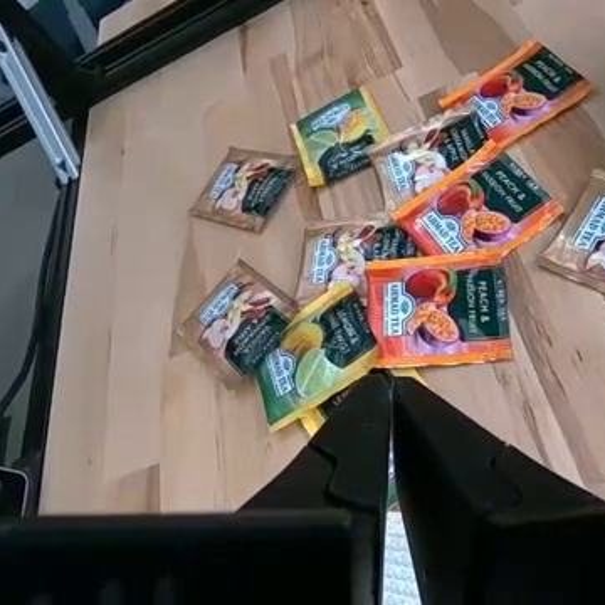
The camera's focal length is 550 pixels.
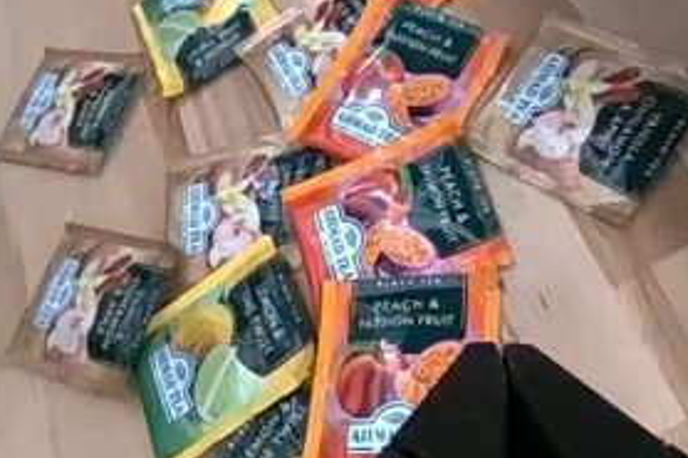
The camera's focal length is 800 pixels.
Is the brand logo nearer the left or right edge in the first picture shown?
right
